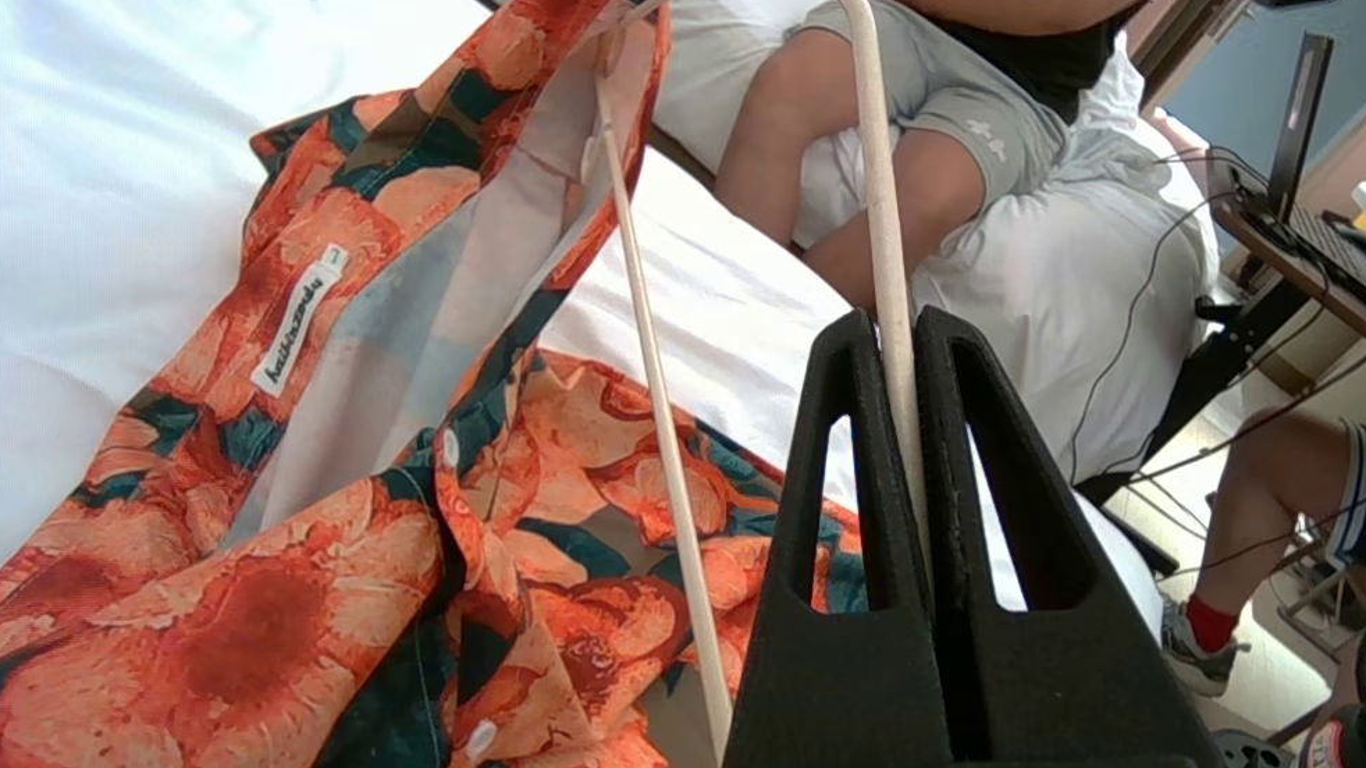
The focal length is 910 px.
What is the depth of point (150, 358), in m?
0.364
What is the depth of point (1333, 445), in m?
1.477
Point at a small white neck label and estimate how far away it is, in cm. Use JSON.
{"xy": [319, 280], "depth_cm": 31.6}
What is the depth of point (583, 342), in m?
0.503
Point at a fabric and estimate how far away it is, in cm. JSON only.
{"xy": [956, 99], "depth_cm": 129.0}
